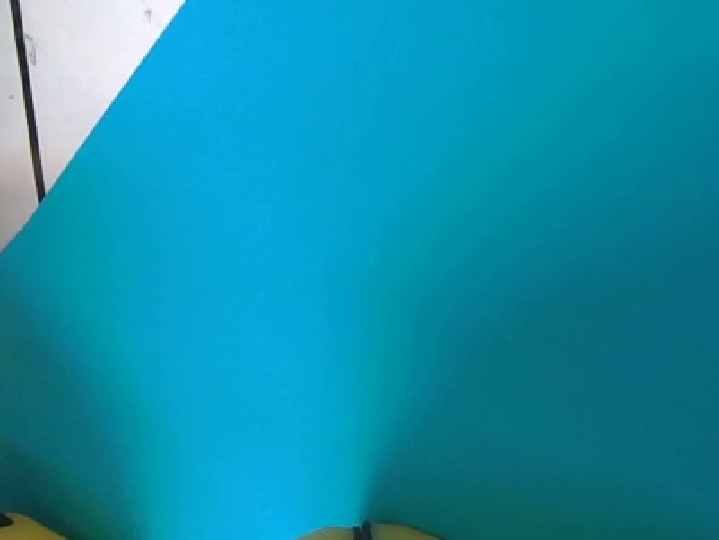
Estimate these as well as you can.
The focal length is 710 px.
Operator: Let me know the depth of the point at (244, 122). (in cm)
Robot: It's roughly 9.2 centimetres from the lens.
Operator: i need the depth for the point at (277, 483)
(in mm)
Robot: Depth: 102 millimetres.
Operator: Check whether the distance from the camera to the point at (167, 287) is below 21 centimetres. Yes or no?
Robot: Yes
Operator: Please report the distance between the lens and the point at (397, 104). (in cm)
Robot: I'd estimate 7.5 centimetres.
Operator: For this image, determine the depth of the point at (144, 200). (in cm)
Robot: Approximately 11.1 centimetres.
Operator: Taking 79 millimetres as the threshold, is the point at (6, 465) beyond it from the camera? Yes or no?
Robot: Yes
